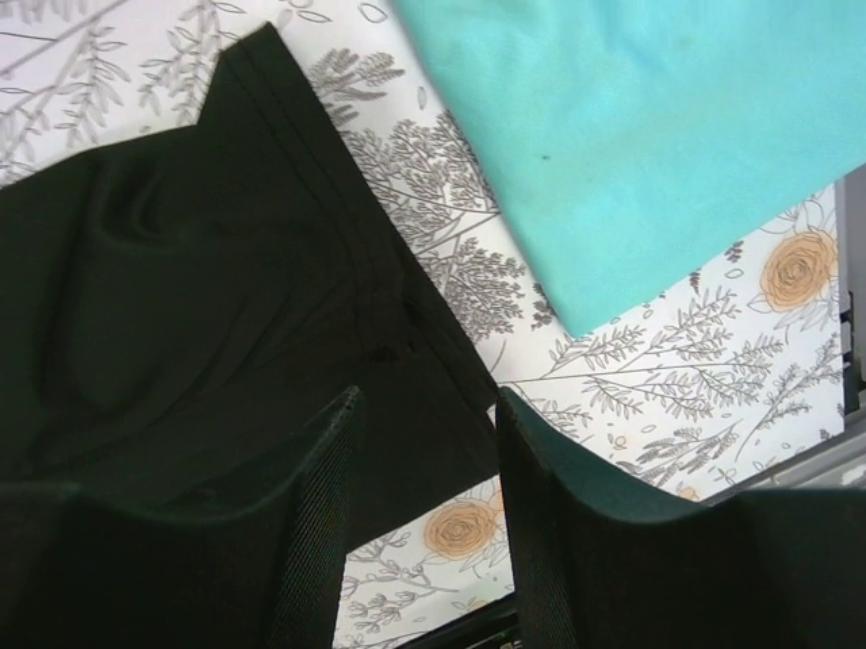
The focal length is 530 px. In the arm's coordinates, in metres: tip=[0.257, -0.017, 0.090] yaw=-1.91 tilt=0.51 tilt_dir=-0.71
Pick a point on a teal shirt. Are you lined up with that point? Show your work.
Teal shirt: at (642, 131)
Where the gripper would land: (395, 309)
Error right in the image ≈ 0.093 m
Error up in the image ≈ 0.067 m
Image right, in the arm's axes = (cos(yaw), sin(yaw)) = (cos(-1.91), sin(-1.91)) = (-0.333, -0.943)
Image up, in the arm's axes = (-sin(yaw), cos(yaw)) = (0.943, -0.333)
Move = error right × image right + error up × image up = 0.093 × (-0.333, -0.943) + 0.067 × (0.943, -0.333) = (0.032, -0.110) m
Goal = tip + move = (0.257, -0.017) + (0.032, -0.110) = (0.289, -0.127) m
Length of the move = √(0.032² + (-0.110)²) = 0.115 m
Lined up (within 0.02 m)? 0.115 ≥ 0.02, so no
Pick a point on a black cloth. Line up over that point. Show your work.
Black cloth: at (209, 276)
Where the gripper would land: (395, 309)
Error right in the image ≈ -0.070 m
Error up in the image ≈ 0.018 m
Image right, in the arm's axes = (cos(yaw), sin(yaw)) = (cos(-1.91), sin(-1.91)) = (-0.333, -0.943)
Image up, in the arm's axes = (-sin(yaw), cos(yaw)) = (0.943, -0.333)
Move = error right × image right + error up × image up = -0.070 × (-0.333, -0.943) + 0.018 × (0.943, -0.333) = (0.040, 0.060) m
Goal = tip + move = (0.257, -0.017) + (0.040, 0.060) = (0.297, 0.043) m
Length of the move = √(0.040² + 0.060²) = 0.072 m
Lined up before the move (within 0.02 m)? 0.072 ≥ 0.02, so no
